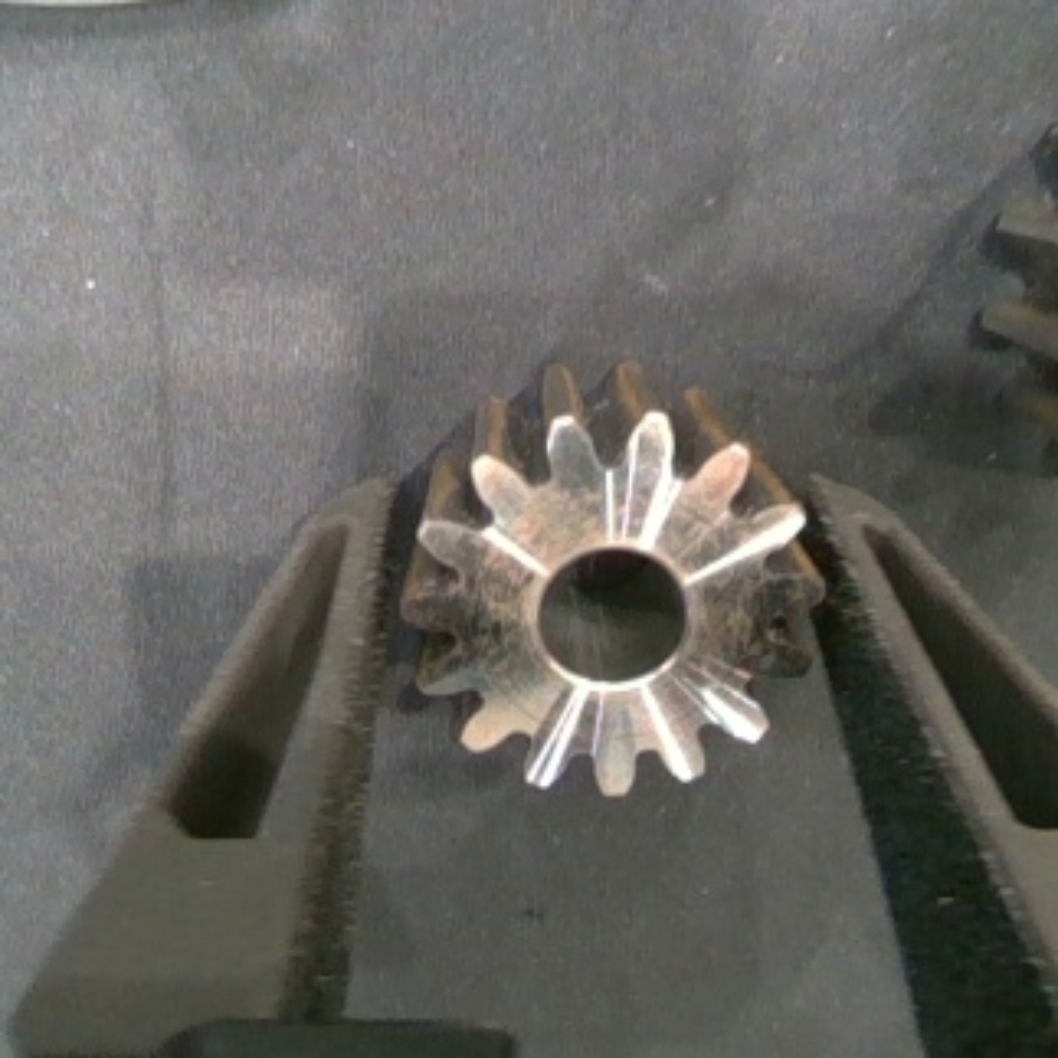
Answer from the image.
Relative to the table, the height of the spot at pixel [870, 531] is 0.8 inches.
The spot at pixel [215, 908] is 2.5 inches above the table.
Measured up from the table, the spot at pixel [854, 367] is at 0.0 inches.
